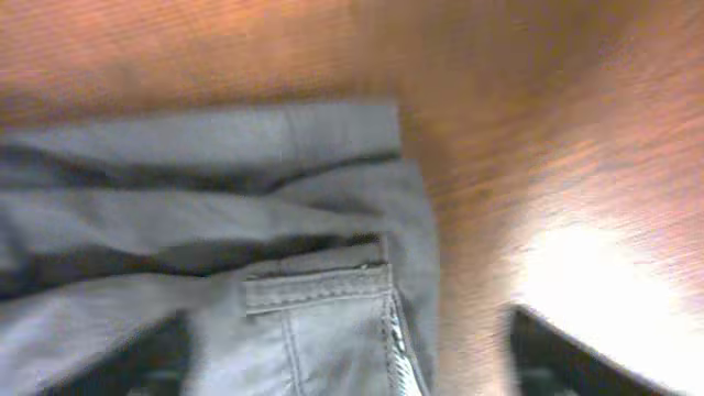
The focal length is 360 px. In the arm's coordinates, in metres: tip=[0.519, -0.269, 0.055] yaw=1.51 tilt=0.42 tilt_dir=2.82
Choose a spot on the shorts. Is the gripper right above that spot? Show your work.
Shorts: pixel (297, 274)
Going straight down, the gripper lands at: (338, 278)
Gap right in the picture ≈ -0.016 m
Gap up in the picture ≈ 0.001 m
Picture right, in the arm's axes = (cos(yaw), sin(yaw)) = (cos(1.51), sin(1.51)) = (0.061, 0.998)
Picture up, in the arm's axes = (-sin(yaw), cos(yaw)) = (-0.998, 0.061)
Move = gap right × picture right + gap up × picture up = -0.016 × (0.061, 0.998) + 0.001 × (-0.998, 0.061) = (-0.002, -0.016) m
Target = tip + move = (0.519, -0.269) + (-0.002, -0.016) = (0.517, -0.285) m
Length of the move = √((-0.002)² + (-0.016)²) = 0.016 m
Lined up (within 0.02 m)? 0.016 < 0.02, so yes
